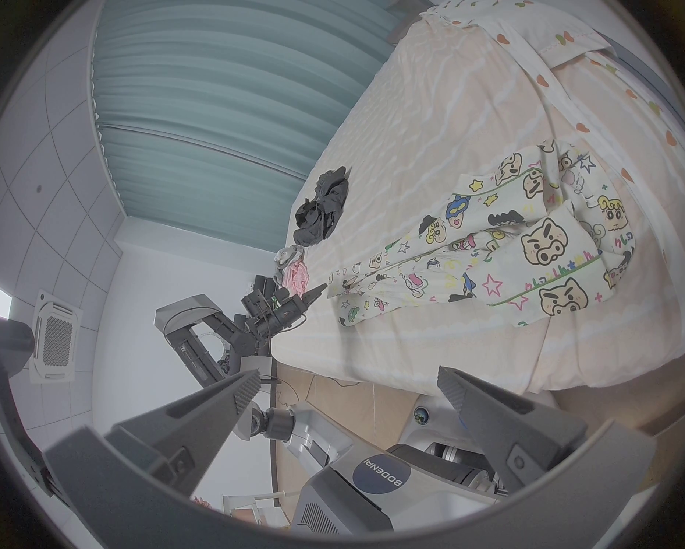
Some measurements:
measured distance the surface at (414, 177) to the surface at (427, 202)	8.9 cm.
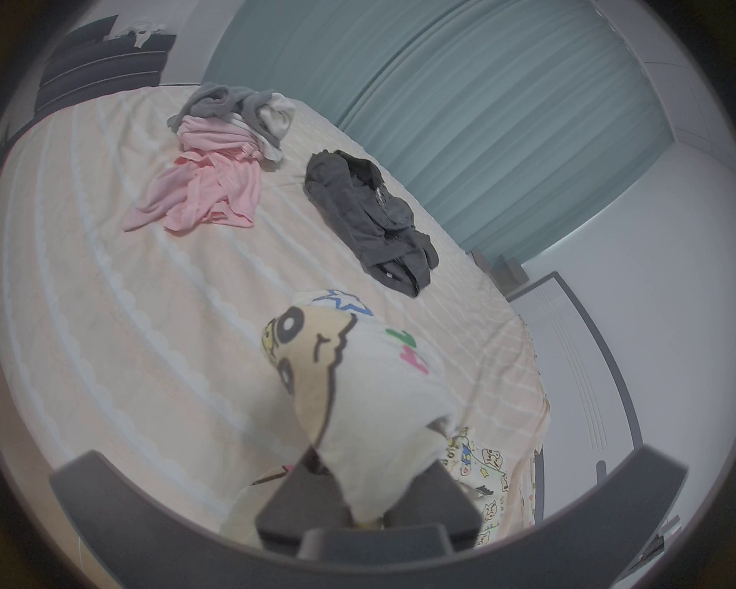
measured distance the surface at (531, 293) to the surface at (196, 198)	167.3 cm.
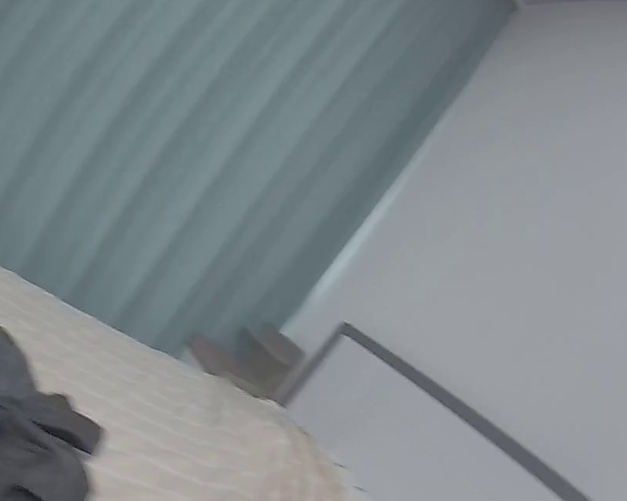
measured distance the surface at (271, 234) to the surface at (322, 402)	71.9 cm.
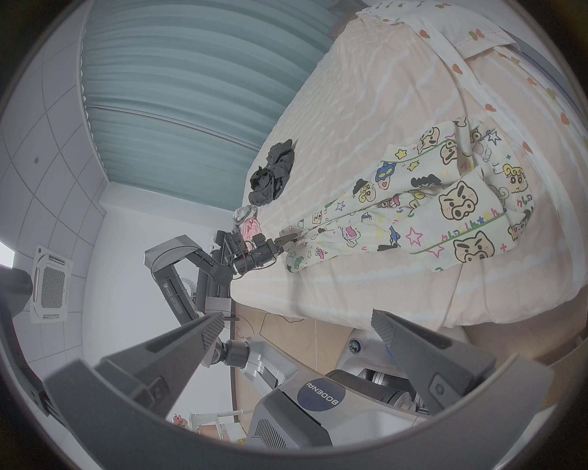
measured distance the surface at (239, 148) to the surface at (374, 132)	182.5 cm.
